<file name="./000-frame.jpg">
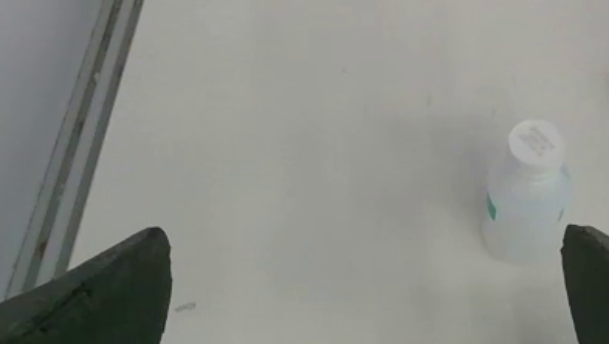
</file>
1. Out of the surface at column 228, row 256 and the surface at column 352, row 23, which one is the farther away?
surface at column 352, row 23
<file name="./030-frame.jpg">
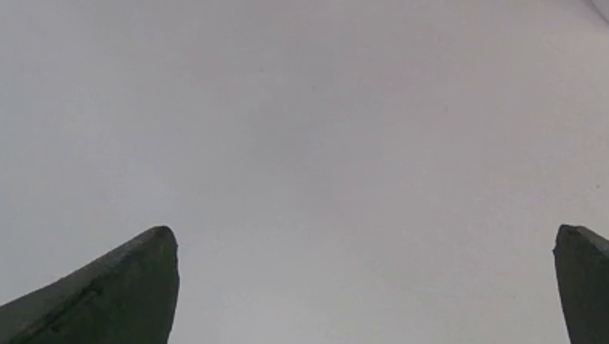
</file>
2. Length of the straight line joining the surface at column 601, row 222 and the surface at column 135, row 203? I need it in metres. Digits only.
0.272
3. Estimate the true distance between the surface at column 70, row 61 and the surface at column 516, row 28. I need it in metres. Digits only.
0.290
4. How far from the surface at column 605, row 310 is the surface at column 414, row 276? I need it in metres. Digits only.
0.239
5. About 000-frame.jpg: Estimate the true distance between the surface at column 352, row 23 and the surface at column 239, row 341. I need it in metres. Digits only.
0.265
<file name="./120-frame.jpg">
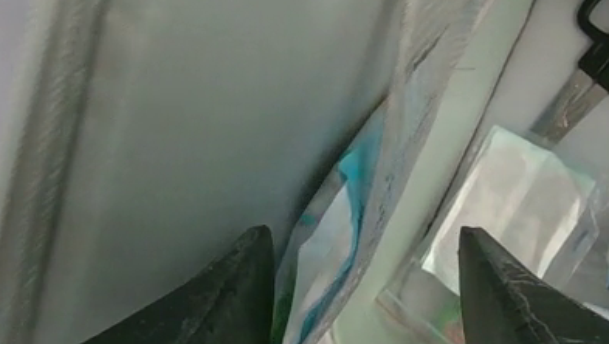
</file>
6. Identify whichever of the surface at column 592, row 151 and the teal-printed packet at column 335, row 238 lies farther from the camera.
surface at column 592, row 151
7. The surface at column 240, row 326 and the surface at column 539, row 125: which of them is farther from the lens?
surface at column 539, row 125
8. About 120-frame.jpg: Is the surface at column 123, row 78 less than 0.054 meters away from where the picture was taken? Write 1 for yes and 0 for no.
0
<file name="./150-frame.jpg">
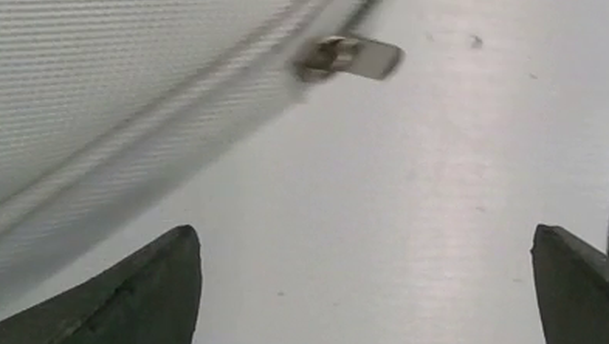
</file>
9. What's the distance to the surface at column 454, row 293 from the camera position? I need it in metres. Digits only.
0.256
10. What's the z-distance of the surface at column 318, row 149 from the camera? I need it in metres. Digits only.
0.240
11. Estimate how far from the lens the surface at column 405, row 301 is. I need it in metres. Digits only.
0.253
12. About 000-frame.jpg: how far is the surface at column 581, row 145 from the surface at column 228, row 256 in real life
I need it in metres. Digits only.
0.244
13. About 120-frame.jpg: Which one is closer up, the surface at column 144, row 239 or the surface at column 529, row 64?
surface at column 144, row 239
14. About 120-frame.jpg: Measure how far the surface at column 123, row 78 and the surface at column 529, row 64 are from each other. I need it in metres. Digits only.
0.297
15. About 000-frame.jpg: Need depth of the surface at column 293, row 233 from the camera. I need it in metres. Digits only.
0.434
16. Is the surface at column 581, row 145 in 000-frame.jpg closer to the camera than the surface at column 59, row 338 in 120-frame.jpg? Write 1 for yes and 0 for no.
0
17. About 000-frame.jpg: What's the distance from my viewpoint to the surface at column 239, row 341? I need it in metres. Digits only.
0.399
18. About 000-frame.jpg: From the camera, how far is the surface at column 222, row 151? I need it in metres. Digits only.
0.481
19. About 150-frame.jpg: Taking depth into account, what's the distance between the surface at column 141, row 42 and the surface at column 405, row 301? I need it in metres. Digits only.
0.132
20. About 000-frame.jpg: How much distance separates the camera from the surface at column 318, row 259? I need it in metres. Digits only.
0.420
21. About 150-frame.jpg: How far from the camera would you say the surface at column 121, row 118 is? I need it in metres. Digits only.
0.227
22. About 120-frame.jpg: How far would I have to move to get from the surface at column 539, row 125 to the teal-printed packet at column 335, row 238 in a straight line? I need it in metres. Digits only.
0.243
